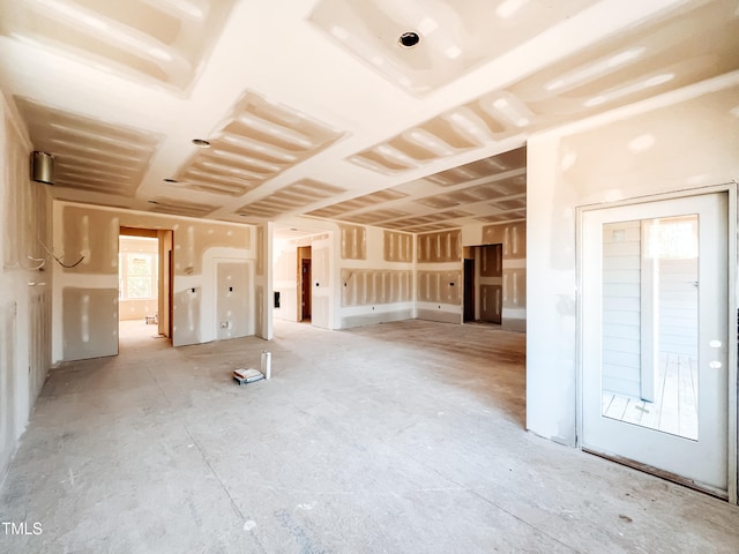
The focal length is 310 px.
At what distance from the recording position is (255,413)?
10.3ft

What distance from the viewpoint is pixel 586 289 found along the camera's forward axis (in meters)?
2.52

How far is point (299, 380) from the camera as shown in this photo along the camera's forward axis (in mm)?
4168

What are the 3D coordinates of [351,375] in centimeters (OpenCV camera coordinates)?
(-25, 139, 436)

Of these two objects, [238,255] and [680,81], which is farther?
[238,255]

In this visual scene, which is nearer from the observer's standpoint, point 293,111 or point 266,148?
point 293,111

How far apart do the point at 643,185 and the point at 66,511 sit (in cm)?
427

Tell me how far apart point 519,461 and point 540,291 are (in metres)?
1.37

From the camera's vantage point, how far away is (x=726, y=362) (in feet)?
6.41

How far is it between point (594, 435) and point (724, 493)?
2.25 ft

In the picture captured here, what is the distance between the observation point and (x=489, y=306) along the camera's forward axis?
9914 millimetres

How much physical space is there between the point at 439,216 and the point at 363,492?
21.2 ft

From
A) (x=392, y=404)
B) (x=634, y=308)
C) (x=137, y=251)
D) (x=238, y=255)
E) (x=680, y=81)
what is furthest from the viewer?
(x=137, y=251)

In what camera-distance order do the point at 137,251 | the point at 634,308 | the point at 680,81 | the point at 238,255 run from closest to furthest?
the point at 680,81, the point at 634,308, the point at 238,255, the point at 137,251

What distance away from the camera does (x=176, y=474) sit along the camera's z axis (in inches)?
84.8

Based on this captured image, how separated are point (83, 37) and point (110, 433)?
2990 mm

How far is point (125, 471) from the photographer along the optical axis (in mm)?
2201

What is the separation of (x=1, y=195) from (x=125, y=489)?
2157mm

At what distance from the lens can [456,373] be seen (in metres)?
4.43

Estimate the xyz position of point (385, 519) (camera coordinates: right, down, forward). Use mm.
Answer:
(89, 1382, 1753)

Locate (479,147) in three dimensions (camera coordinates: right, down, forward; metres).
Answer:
(1.09, -1.29, 3.05)

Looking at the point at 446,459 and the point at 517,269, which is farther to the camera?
the point at 517,269

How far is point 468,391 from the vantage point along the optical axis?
3711 mm
